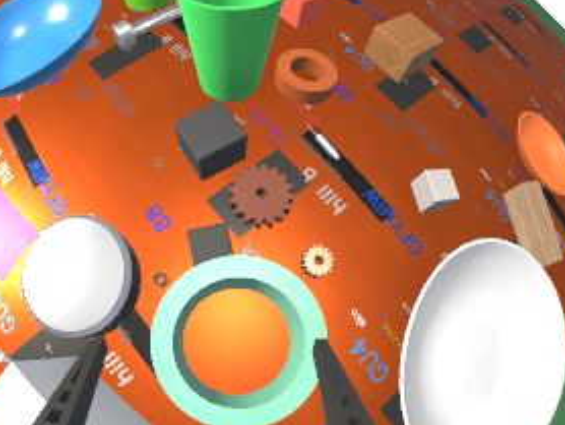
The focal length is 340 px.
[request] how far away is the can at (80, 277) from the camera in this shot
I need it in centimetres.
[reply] 18.8 cm
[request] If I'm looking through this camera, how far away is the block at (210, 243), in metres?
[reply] 0.218 m
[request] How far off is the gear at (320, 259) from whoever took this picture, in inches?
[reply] 9.7 in
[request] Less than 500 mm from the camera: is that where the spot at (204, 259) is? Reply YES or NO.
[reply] YES
